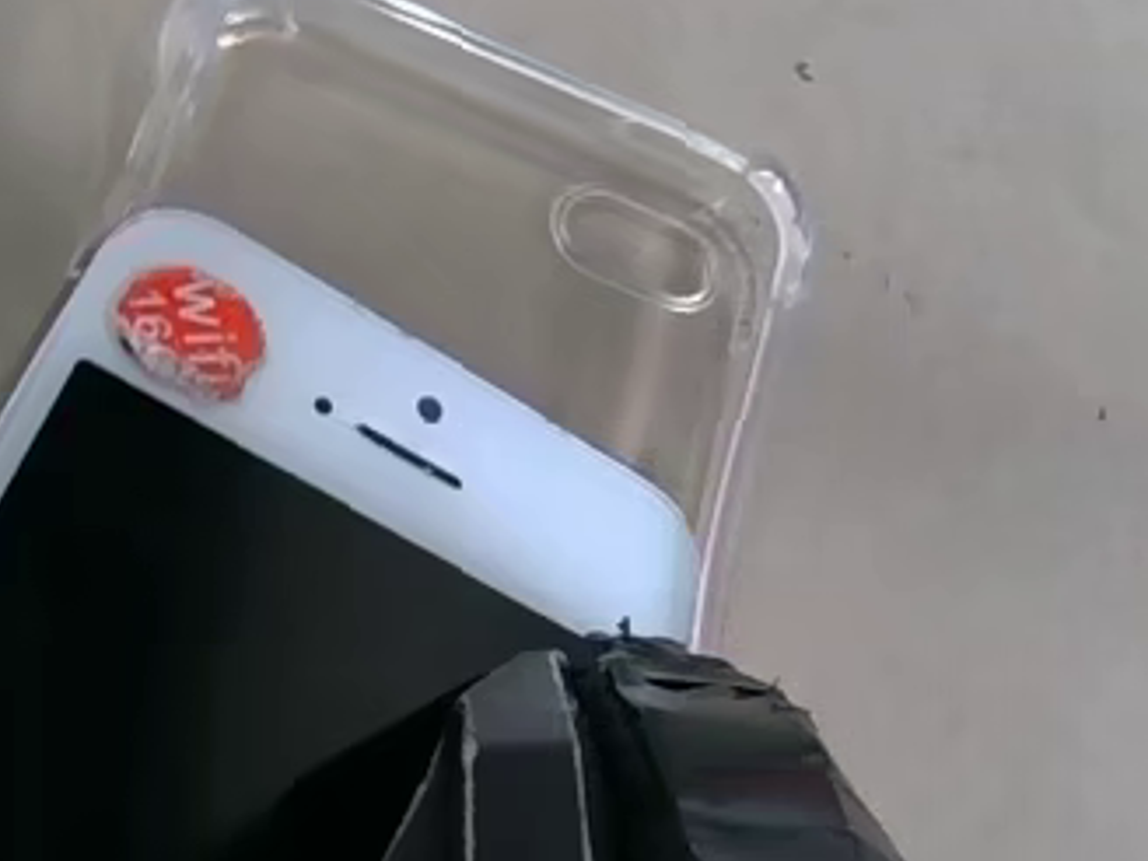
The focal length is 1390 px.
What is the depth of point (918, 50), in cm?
14.5
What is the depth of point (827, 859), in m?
0.065
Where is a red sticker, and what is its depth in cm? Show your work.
Pixel: (187, 323)
Opposite edges: (122, 291), (258, 365)
Apparent span = sqrt((258 - 122)^2 + (365 - 291)^2) = 155 px
Real span ≈ 1.2 cm
Distance from the camera = focal length * real span / apparent span = 1390 * 1.2 / 155 = 10.8 cm
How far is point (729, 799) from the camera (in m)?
0.069
